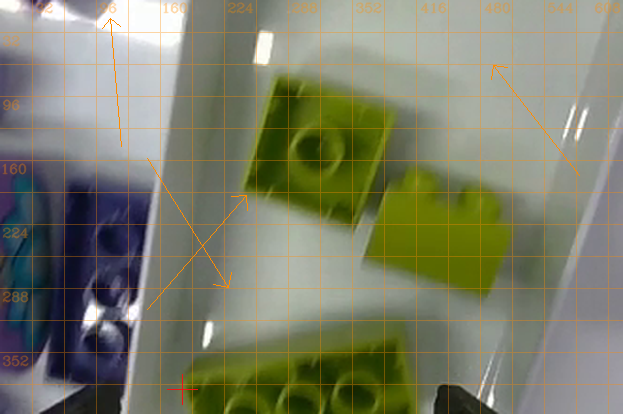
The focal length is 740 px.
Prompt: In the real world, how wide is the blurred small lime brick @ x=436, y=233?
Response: approximately 20 mm

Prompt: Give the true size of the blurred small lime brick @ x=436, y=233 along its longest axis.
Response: approximately 32 mm

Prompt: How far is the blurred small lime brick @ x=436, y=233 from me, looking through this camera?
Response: approximately 176 mm

